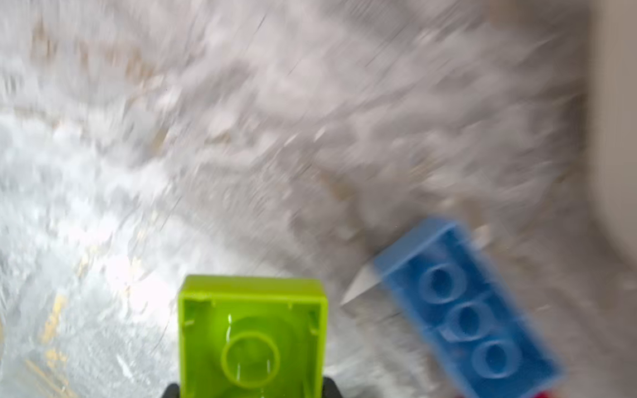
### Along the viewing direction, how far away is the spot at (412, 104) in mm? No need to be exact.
163

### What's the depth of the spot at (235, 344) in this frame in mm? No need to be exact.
81

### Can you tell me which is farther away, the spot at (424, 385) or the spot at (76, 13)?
spot at (424, 385)

